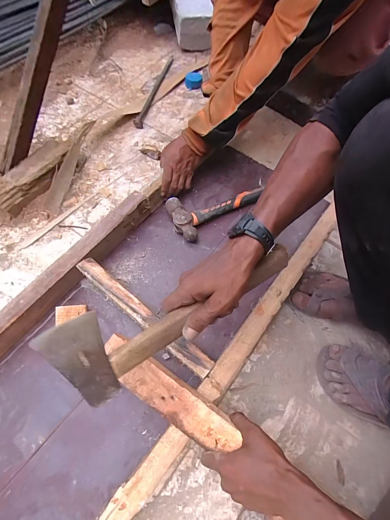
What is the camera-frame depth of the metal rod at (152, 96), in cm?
85.0
